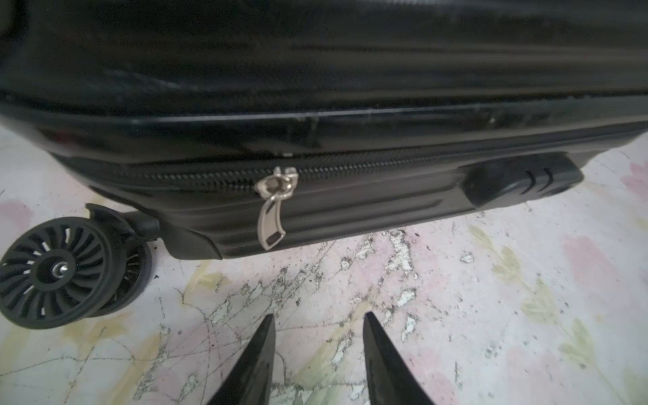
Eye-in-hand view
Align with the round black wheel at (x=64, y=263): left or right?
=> left
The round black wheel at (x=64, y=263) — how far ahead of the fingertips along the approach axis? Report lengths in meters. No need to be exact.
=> 0.03
